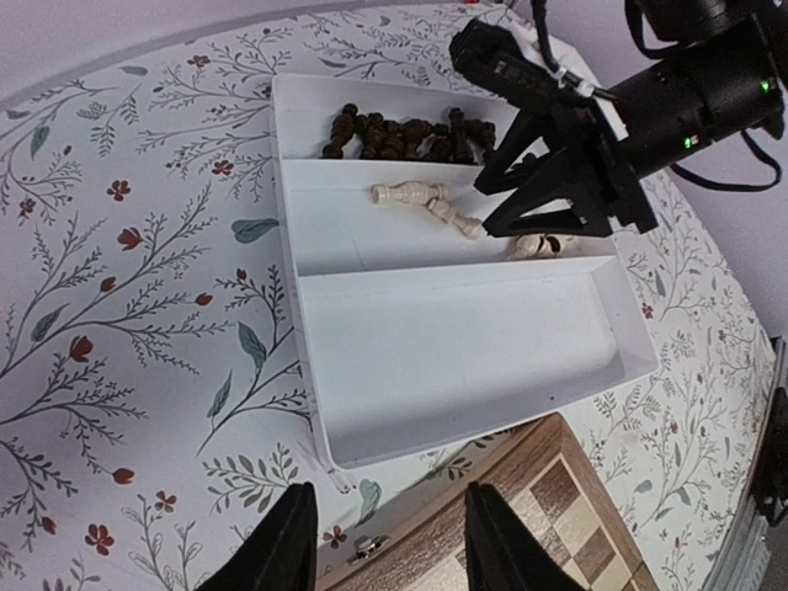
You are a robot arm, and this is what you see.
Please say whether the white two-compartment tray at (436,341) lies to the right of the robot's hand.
yep
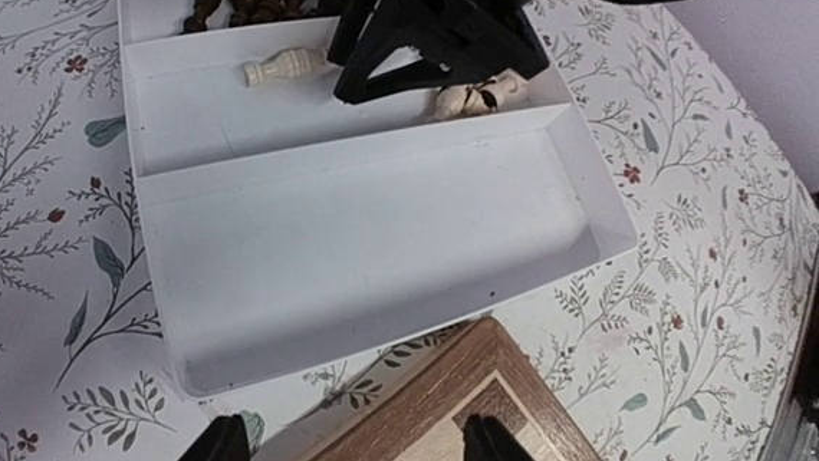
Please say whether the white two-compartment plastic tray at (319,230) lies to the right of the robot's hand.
nope
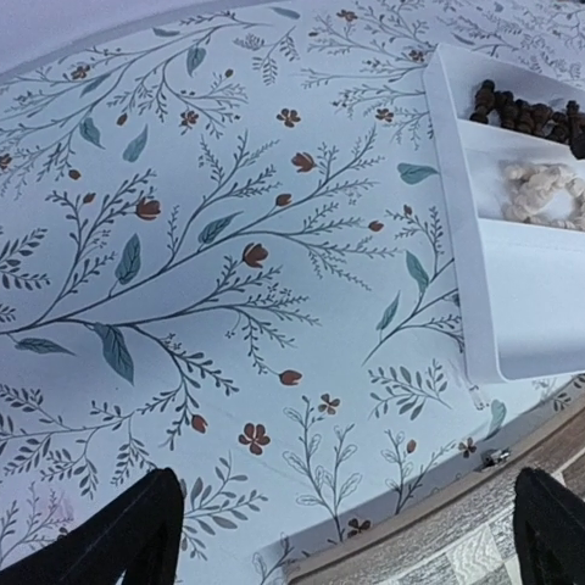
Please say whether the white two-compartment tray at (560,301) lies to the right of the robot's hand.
yep
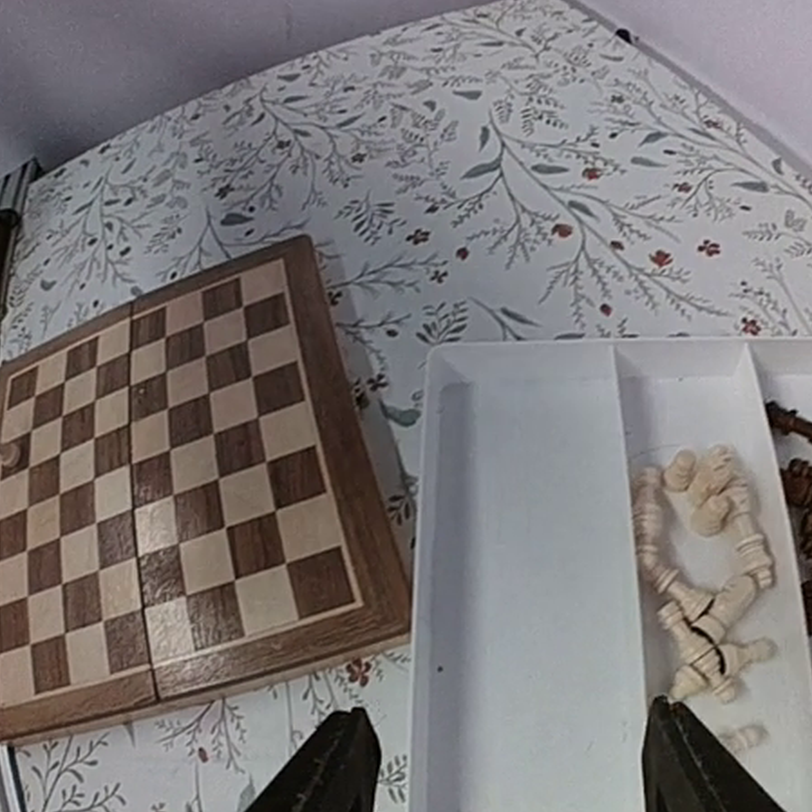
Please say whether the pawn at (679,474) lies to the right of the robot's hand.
yep
